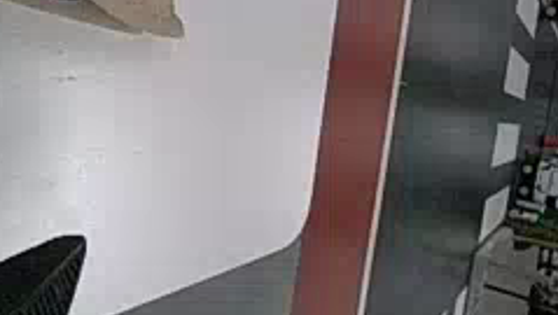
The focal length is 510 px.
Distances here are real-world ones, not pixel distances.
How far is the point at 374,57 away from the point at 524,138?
6359mm

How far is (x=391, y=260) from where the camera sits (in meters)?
3.563

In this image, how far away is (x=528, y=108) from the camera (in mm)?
8028

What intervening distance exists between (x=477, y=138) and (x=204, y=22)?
5342 mm

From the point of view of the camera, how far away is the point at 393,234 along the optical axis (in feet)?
11.494

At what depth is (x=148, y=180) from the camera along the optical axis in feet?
1.000

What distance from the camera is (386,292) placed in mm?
3570

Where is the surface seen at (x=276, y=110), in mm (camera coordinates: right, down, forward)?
(-2, -38, 403)

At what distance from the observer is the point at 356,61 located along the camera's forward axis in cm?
250.2

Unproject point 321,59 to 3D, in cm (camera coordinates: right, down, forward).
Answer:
(3.7, -8.7, 44.4)

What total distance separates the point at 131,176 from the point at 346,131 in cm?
231.7

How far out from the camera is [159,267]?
0.327 meters

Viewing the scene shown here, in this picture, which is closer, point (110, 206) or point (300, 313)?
point (110, 206)

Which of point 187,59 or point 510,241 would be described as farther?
point 510,241

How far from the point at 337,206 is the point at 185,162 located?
235.6 cm

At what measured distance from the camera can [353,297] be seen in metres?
3.063

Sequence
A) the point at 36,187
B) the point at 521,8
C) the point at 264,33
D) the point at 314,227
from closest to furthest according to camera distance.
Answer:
the point at 36,187 < the point at 264,33 < the point at 314,227 < the point at 521,8

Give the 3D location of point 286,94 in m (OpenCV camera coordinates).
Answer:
(0.006, -0.052, 0.409)

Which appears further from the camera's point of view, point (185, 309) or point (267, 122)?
point (185, 309)

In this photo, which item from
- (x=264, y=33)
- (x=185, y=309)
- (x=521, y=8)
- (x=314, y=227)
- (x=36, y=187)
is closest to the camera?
(x=36, y=187)

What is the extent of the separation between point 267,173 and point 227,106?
0.079m

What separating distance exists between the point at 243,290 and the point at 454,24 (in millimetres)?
2884

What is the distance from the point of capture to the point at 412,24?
3.078 metres
